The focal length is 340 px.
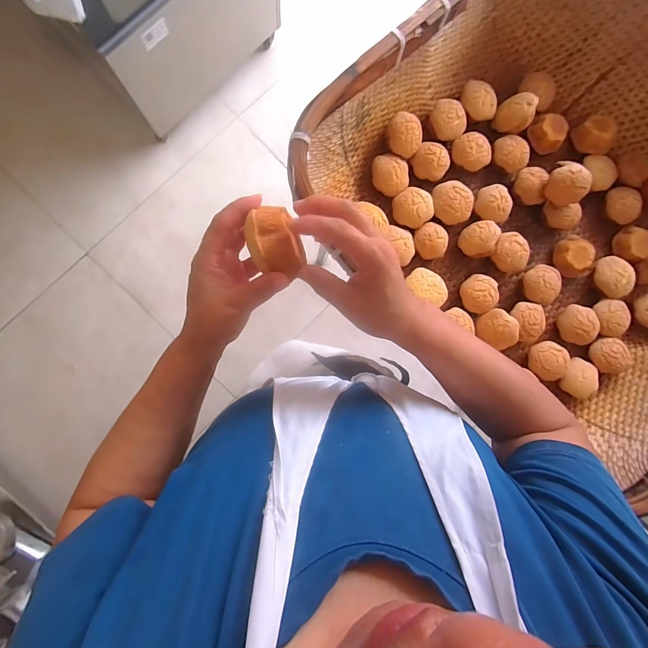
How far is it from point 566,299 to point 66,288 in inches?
61.85

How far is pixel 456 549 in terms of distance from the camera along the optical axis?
0.680ft

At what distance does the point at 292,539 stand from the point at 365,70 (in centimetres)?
54.1

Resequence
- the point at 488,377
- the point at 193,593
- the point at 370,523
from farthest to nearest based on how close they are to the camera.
the point at 488,377, the point at 370,523, the point at 193,593

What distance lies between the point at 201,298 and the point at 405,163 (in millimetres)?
490

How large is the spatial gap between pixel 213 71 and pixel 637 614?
147.3 centimetres

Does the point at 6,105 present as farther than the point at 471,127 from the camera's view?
Yes

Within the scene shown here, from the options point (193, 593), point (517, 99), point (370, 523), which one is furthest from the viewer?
point (517, 99)

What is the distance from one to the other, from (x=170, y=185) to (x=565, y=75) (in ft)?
3.731

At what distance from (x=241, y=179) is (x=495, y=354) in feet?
3.901

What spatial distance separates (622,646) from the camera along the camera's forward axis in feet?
0.554

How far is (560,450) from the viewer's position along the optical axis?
11.62 inches

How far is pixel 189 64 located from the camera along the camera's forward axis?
105.4 centimetres

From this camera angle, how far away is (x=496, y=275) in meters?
0.647

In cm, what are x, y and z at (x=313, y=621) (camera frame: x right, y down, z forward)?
(-0.5, 15.4, 17.8)

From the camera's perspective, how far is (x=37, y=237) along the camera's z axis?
1293 millimetres

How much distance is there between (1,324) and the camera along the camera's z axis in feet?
4.357

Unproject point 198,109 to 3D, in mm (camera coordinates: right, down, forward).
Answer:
(-445, -763, 1220)

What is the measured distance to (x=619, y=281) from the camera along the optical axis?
0.599 m

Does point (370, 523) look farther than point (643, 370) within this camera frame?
No

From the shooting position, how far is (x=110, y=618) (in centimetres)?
18.5

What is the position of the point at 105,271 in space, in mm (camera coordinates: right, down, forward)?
(-820, -196, 1286)

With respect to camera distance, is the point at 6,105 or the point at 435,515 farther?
the point at 6,105
